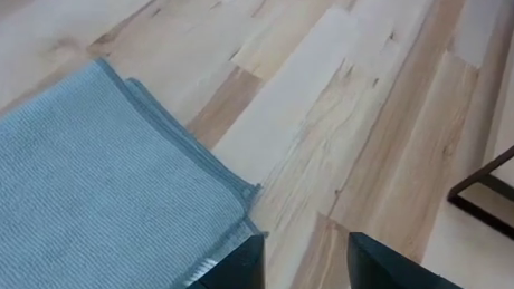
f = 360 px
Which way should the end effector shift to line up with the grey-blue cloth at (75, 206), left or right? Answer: Left
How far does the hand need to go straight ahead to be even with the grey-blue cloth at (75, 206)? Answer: 9.5 cm
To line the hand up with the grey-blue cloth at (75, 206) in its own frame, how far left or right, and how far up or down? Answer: 12.4 cm to the left, 2.7 cm down
